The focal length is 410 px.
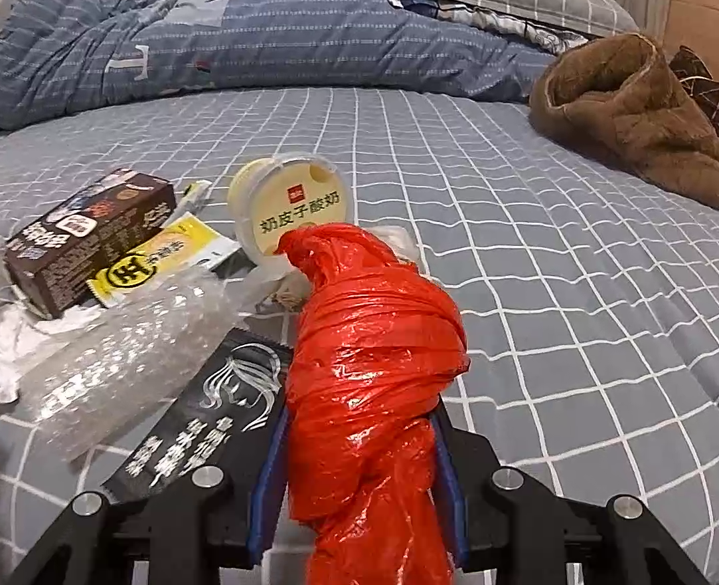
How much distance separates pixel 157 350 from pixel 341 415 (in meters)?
0.143

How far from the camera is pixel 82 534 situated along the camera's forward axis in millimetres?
51

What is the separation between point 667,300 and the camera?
279 millimetres

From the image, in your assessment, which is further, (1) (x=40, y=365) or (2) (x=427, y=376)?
(1) (x=40, y=365)

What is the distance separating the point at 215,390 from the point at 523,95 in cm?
91.0

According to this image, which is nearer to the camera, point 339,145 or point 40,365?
point 40,365

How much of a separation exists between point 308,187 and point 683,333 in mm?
308

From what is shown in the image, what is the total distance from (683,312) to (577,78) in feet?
1.571

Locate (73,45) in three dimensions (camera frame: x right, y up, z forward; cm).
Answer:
(-72.1, 62.7, 70.1)

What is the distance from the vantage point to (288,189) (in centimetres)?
26.2

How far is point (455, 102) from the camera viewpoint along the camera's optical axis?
763 millimetres

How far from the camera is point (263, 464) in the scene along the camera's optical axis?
0.078 metres

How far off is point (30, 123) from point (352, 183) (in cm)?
99.1

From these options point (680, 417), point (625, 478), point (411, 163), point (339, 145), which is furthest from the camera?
point (339, 145)

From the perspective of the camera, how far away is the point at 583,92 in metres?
0.553

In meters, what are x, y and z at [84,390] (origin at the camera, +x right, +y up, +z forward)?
(-0.138, -0.048, 0.167)

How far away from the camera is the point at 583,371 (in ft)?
0.751

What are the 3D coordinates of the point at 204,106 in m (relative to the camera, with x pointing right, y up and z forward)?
(-0.315, 0.378, 0.728)

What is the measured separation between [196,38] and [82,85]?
32.9cm

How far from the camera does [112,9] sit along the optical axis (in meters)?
0.778

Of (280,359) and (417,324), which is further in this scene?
(280,359)

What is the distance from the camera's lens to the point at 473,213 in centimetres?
37.1

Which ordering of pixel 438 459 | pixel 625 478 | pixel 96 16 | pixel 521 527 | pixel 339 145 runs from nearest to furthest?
pixel 521 527 < pixel 438 459 < pixel 625 478 < pixel 339 145 < pixel 96 16
